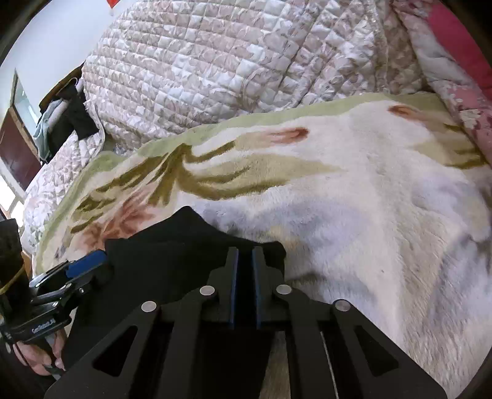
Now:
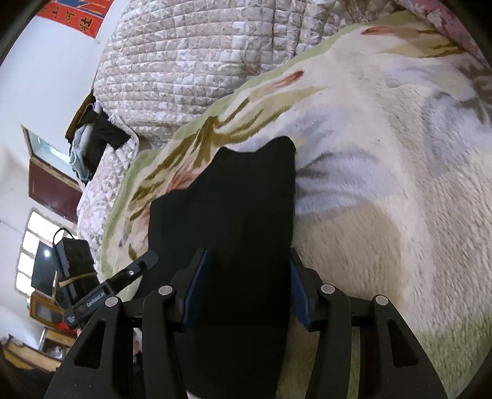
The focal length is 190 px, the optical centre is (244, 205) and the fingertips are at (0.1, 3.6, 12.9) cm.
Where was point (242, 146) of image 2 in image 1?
[210, 207]
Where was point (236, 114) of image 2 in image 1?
[214, 156]
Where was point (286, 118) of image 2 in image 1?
[277, 196]
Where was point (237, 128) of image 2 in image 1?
[210, 176]
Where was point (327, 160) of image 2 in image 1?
[318, 285]
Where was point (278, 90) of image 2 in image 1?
[274, 146]
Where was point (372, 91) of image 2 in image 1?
[391, 198]
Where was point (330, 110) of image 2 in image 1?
[336, 209]
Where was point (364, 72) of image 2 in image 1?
[387, 167]
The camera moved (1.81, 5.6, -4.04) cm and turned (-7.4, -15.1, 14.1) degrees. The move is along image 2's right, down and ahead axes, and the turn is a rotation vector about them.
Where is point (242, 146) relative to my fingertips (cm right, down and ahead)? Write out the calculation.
In image 1: (210, 207)
Lens distortion: too large to triangulate
Depth by eye ≈ 23.7 cm
Right of the camera ≈ -0.3 cm
Down from the camera ≈ -7.7 cm
From the fingertips = (right, down, depth) - fingertips = (-0.3, -7.7, 23.7) - (0.1, 3.6, 12.9) = (-0.4, -11.3, 10.8) cm
Between the fingers? no
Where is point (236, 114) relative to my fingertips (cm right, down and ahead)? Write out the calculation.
In image 1: (214, 156)
Lens distortion: too large to triangulate
Depth by eye ≈ 29.3 cm
Right of the camera ≈ -1.3 cm
Down from the camera ≈ -15.6 cm
From the fingertips = (right, down, depth) - fingertips = (-1.3, -15.6, 29.3) - (0.1, 3.6, 12.9) = (-1.4, -19.2, 16.4) cm
Between the fingers? no
